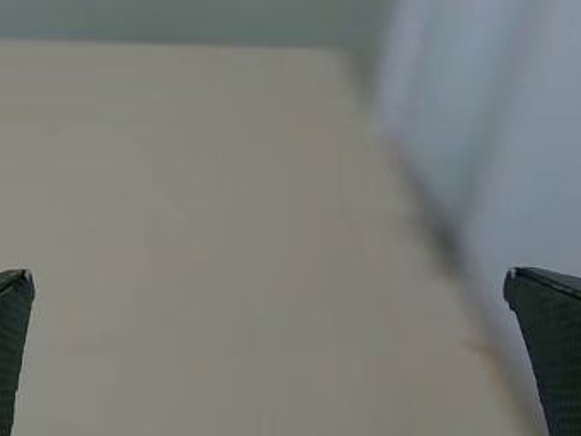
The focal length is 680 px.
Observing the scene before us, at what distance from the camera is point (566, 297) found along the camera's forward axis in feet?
0.30

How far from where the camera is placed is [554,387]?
0.10 metres

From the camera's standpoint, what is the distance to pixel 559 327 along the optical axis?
0.09 m

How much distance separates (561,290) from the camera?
94mm
